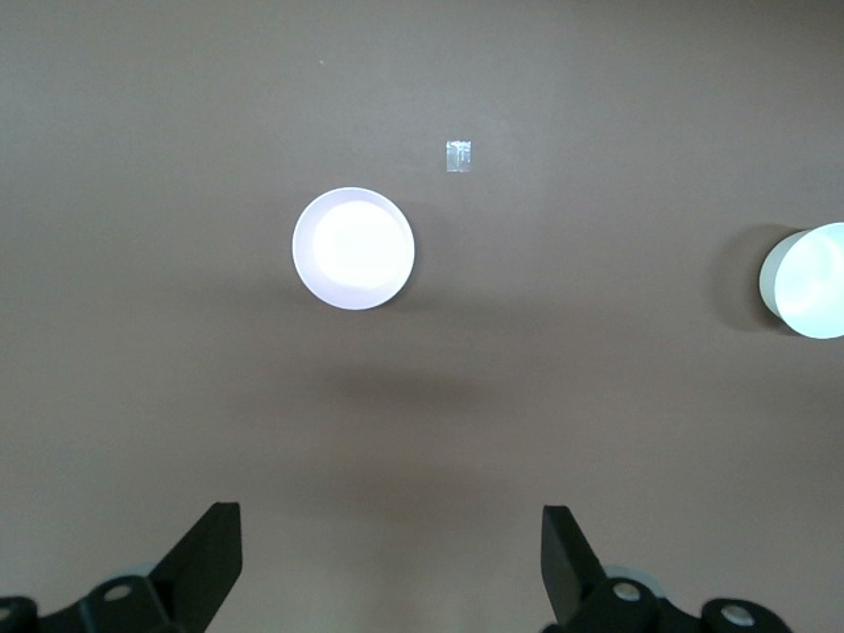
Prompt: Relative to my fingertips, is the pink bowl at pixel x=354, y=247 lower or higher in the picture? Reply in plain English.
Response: In the picture, the pink bowl at pixel x=354, y=247 appears higher than the fingertips.

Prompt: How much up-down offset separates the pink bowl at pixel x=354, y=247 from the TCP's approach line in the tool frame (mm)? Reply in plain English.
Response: Roughly 108 mm up.

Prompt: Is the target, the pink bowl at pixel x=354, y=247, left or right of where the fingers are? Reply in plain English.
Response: Confirmed: left.

